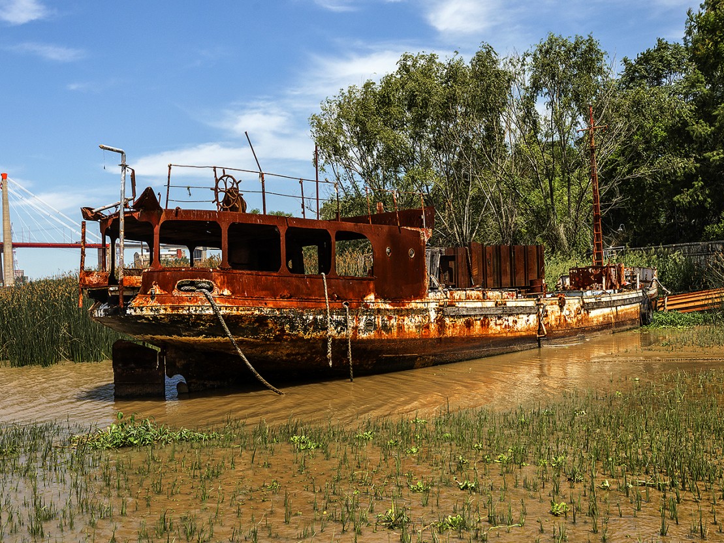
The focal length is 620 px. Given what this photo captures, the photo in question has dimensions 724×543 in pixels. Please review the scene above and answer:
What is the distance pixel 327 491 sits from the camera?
215 inches

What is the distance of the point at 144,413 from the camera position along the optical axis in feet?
31.8

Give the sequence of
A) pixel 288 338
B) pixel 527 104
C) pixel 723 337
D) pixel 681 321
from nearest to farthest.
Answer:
pixel 288 338 < pixel 723 337 < pixel 681 321 < pixel 527 104

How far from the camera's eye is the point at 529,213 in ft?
105

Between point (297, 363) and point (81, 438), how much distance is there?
458cm

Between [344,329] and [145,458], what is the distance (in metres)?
5.37

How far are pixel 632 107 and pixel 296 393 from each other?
2435 cm

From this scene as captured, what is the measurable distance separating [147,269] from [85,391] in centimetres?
314

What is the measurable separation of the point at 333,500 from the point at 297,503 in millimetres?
307

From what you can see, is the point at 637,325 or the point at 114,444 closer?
the point at 114,444

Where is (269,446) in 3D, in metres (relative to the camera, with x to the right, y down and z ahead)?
(-1.06, 2.00, 7.11)

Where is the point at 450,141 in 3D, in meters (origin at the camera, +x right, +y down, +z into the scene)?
(4.35, -6.40, 30.86)

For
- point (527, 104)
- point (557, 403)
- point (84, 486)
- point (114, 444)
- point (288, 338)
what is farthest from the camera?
point (527, 104)

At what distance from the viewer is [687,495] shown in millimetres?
5243

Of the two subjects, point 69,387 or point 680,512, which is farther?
point 69,387

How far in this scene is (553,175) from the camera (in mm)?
30087

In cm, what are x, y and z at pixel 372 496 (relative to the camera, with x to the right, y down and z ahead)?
(9, 196, 540)

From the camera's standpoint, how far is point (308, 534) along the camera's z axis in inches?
182

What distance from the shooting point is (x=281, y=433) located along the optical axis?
7667 mm

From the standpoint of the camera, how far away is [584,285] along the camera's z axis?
21083mm

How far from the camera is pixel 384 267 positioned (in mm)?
12509

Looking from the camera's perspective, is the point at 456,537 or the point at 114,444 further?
the point at 114,444

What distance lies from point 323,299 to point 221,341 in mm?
2056
